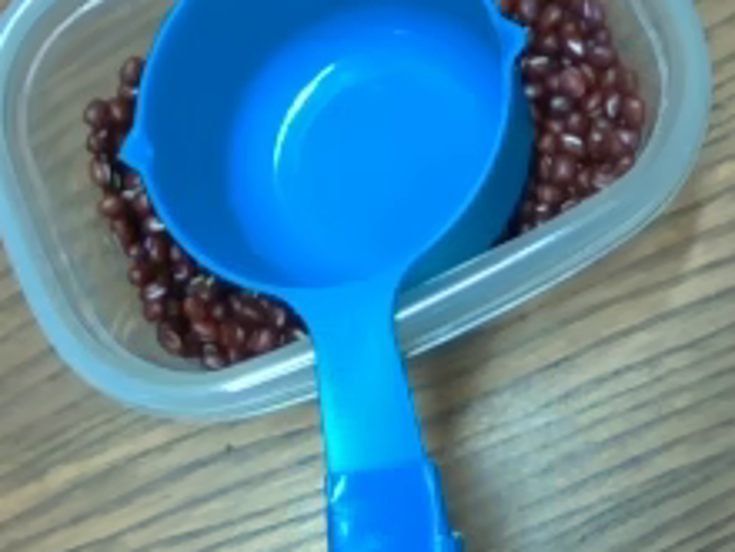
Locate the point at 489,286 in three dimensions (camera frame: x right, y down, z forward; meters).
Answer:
(0.026, 0.002, 0.230)

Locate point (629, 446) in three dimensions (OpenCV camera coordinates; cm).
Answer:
(7.1, 4.6, 28.6)

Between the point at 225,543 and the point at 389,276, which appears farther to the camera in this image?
the point at 225,543

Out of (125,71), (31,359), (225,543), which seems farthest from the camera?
(31,359)

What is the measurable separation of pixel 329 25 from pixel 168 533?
143 mm

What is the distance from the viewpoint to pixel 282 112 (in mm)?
286

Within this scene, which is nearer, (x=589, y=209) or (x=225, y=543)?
(x=589, y=209)

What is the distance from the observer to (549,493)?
28.7 cm

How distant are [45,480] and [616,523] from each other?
0.159 m

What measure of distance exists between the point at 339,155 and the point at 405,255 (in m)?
0.066

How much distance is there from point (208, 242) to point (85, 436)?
0.095 meters

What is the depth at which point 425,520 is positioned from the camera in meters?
0.211

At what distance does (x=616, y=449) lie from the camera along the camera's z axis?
28.7 centimetres

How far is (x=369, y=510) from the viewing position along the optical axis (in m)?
0.215

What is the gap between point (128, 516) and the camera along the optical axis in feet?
0.996

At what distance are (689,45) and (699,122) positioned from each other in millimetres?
17

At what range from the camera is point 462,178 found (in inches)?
10.61

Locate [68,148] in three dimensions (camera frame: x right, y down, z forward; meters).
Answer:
(-0.072, -0.031, 0.270)

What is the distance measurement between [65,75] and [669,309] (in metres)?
0.167

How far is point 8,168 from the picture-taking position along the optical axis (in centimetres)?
24.9

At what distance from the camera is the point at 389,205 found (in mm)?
275

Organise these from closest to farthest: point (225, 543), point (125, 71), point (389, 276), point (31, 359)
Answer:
point (389, 276)
point (125, 71)
point (225, 543)
point (31, 359)
